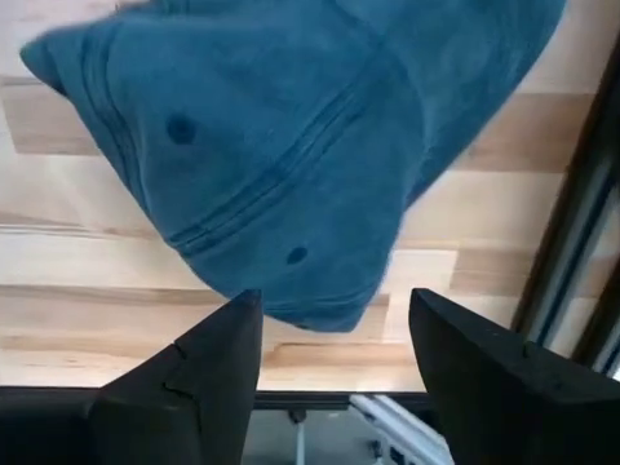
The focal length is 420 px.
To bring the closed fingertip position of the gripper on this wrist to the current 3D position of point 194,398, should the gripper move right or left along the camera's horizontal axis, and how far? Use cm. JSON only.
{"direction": "left", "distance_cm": 2.4}

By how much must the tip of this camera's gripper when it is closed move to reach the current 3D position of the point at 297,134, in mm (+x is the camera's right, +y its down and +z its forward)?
(-13, -58, 57)

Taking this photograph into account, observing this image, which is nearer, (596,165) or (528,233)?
(596,165)

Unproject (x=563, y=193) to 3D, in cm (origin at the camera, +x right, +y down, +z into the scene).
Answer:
(14.8, -2.3, 24.4)

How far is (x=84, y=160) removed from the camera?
0.220m

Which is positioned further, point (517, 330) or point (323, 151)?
point (517, 330)

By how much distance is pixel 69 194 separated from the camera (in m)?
0.229

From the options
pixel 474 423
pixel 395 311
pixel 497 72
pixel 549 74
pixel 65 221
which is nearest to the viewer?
pixel 474 423

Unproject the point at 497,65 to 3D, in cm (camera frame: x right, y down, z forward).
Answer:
(8.1, -7.2, 18.1)

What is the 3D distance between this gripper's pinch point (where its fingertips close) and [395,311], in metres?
0.186

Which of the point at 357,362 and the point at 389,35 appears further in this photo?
the point at 357,362

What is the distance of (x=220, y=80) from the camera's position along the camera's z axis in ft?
0.498

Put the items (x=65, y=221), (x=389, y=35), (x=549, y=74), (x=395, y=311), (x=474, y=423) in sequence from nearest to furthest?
(x=474, y=423) → (x=389, y=35) → (x=549, y=74) → (x=65, y=221) → (x=395, y=311)

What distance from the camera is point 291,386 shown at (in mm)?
320

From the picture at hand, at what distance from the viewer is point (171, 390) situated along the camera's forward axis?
57 millimetres

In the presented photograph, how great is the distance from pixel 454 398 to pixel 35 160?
23.4cm

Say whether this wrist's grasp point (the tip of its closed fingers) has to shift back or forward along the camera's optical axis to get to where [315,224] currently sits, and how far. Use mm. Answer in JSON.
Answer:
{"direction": "forward", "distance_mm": 80}

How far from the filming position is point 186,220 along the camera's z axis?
0.577ft

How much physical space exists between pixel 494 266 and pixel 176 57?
8.79 inches

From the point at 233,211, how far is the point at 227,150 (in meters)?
0.027

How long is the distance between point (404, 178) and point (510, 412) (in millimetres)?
137

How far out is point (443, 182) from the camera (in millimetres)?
238

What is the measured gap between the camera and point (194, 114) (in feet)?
0.504

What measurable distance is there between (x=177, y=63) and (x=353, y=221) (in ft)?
0.324

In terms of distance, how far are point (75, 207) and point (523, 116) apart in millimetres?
252

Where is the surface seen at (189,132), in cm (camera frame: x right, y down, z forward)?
(-4.6, -3.8, 15.6)

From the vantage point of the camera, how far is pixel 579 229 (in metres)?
0.247
